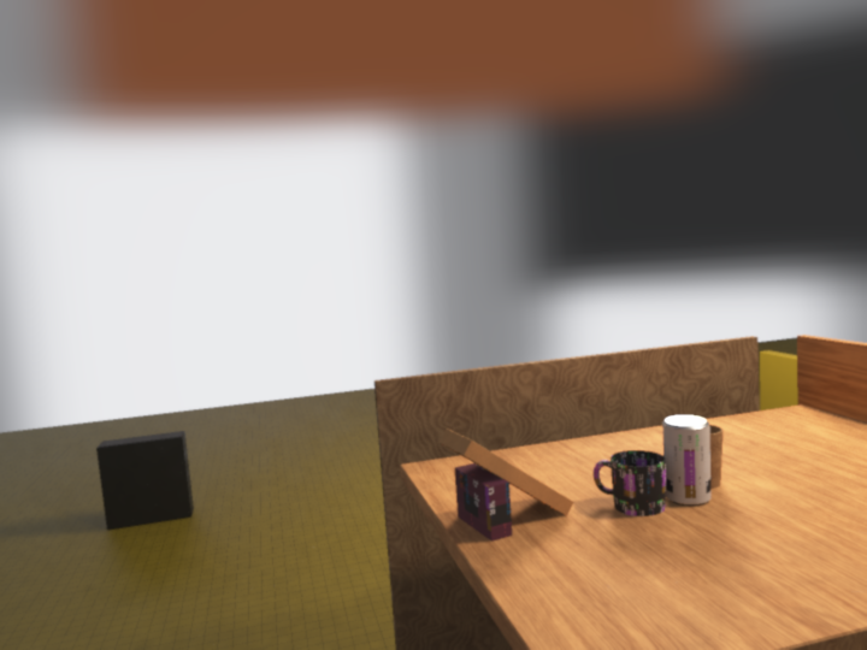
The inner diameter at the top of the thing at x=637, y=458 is 0.07 m.
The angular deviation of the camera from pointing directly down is 83 degrees.
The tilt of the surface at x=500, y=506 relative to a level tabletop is 90 degrees.
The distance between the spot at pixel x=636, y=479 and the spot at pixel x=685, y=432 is 0.10 m.
